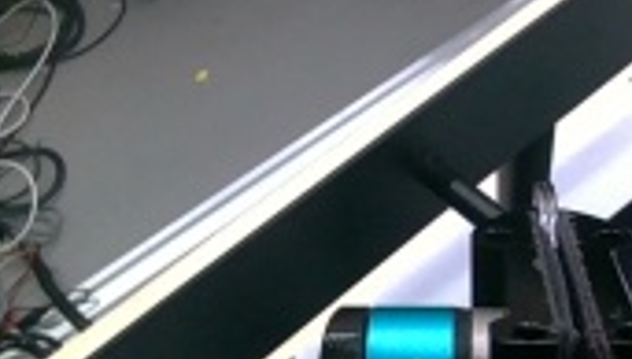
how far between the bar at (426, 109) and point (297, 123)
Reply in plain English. About 3.8 feet.
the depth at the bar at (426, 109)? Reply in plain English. The camera is 0.4 feet from the bar at (426, 109).
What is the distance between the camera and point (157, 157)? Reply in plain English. Looks like 4.2 feet.
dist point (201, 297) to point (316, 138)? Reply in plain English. About 3.7 feet.
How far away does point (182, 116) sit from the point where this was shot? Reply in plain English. The camera is 4.4 feet from point (182, 116).
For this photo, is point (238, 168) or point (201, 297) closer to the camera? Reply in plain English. Should be point (201, 297).
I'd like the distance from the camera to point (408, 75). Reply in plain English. The camera is 4.2 feet from point (408, 75).
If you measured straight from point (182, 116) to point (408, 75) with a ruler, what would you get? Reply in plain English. I get 1.2 feet.
